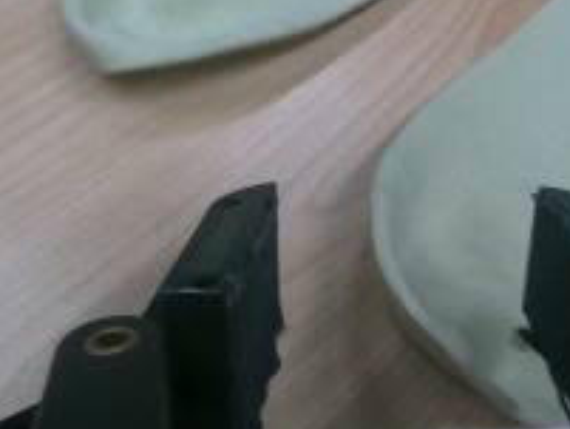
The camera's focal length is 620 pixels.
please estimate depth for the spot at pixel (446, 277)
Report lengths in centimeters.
12.0 cm
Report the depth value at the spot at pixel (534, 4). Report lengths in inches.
6.6 in
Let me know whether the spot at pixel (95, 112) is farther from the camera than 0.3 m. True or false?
false
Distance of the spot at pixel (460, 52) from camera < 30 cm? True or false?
true
